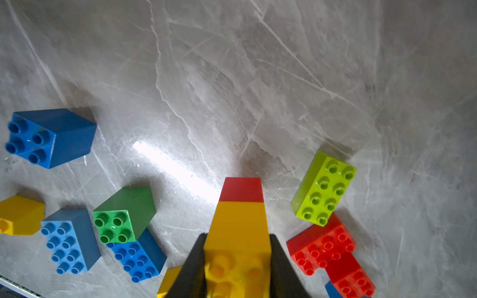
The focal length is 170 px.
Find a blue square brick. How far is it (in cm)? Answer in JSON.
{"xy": [67, 229], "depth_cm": 16.9}
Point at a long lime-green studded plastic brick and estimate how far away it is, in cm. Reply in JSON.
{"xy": [330, 175], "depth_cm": 15.5}
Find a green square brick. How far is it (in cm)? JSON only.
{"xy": [123, 216], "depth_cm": 14.3}
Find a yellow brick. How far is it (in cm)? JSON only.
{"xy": [171, 272], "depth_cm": 20.5}
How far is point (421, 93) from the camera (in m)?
0.15
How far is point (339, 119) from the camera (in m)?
0.16
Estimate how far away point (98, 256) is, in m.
0.20
